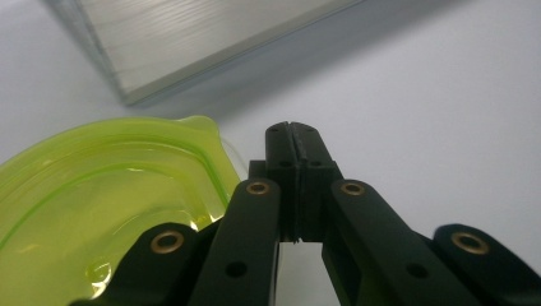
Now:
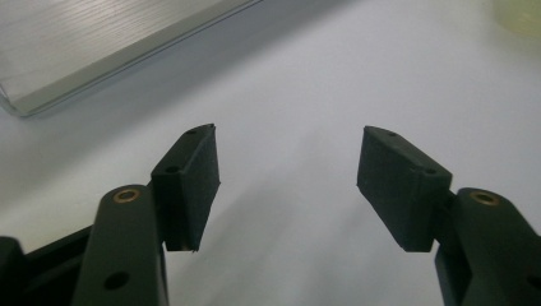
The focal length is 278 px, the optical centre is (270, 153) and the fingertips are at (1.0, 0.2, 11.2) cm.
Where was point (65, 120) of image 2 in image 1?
[162, 111]
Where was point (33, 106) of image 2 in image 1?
[140, 97]
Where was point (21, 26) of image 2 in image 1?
[130, 23]
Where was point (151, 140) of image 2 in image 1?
[234, 138]
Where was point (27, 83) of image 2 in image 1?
[138, 77]
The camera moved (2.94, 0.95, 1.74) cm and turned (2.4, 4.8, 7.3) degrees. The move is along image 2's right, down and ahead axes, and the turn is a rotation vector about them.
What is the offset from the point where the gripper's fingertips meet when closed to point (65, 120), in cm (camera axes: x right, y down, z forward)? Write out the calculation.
Same point in image 1: (162, 111)
Lens distortion: small
With the camera's turn undone = (162, 111) rotated by (-2.4, -4.8, -7.3) degrees = (131, 137)
Parallax in x = 131 − 65 = 66 px
Pixels from centre = 131 − 270 = -139 px
Depth = (focal length × move right − pixels from centre × move ahead) / parallax = (278 × 2.94 − (-139) × 1.74) / 66 = (817.32 − (-241.86)) / 66 = 1059.18 / 66 = 16.0 cm
Right of the camera = (x − centre x) × depth / focal length = (65 − 270) × 16.0 / 278 = -11.8 cm
Down from the camera = (y − centre y) × depth / focal length = (120 − 153) × 16.0 / 278 = -1.9 cm
From the fingertips = (right, down, depth) − fingertips = (-11.8, -1.9, 16.0) − (1.0, 0.2, 11.2) = (-12.8, -2.1, 4.8) cm
Would closing now pinch that exact spot? no
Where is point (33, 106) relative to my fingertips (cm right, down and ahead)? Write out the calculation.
Same point in image 1: (140, 97)
Lens distortion: small
With the camera's turn undone = (140, 97) rotated by (-2.4, -4.8, -7.3) degrees = (106, 126)
Parallax in x = 106 − 33 = 73 px
Pixels from centre = 106 − 270 = -164 px
Depth = (focal length × move right − pixels from centre × move ahead) / parallax = (278 × 2.94 − (-164) × 1.74) / 73 = (817.32 − (-285.36)) / 73 = 1102.68 / 73 = 15.1 cm
Right of the camera = (x − centre x) × depth / focal length = (33 − 270) × 15.1 / 278 = -12.9 cm
Down from the camera = (y − centre y) × depth / focal length = (106 − 153) × 15.1 / 278 = -2.6 cm
From the fingertips = (right, down, depth) − fingertips = (-12.9, -2.6, 15.1) − (1.0, 0.2, 11.2) = (-13.9, -2.8, 3.9) cm
Would closing now pinch that exact spot? no
